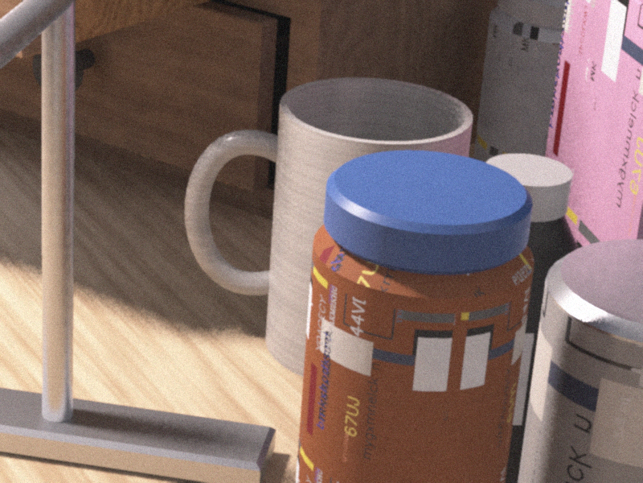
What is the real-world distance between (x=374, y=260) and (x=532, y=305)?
0.122 m

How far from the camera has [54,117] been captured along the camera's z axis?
55.7 centimetres

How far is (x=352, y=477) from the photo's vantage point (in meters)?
0.476

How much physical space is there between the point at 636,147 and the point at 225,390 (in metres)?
0.189

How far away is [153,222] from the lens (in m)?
0.806

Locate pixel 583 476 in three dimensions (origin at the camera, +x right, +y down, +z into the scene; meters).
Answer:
(0.082, 0.073, 0.515)

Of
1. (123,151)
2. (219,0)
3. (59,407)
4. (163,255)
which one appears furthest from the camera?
(219,0)

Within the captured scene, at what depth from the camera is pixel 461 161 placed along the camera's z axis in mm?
488

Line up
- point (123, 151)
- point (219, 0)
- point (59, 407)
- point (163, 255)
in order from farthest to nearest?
point (219, 0)
point (123, 151)
point (163, 255)
point (59, 407)

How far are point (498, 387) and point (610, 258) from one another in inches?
3.32

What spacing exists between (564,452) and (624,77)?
0.539ft

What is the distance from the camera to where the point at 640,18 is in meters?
0.600

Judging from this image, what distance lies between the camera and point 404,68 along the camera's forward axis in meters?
0.844

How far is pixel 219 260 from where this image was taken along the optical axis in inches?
27.06

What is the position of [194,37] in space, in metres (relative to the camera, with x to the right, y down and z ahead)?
(-0.061, -0.098, 0.794)

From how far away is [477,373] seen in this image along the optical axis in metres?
0.462

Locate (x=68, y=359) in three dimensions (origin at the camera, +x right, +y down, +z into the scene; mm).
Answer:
(-92, 43, 598)

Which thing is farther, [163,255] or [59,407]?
[163,255]

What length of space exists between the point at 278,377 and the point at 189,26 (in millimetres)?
204

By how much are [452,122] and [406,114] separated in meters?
0.025

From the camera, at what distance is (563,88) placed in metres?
0.673

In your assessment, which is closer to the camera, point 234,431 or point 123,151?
point 234,431
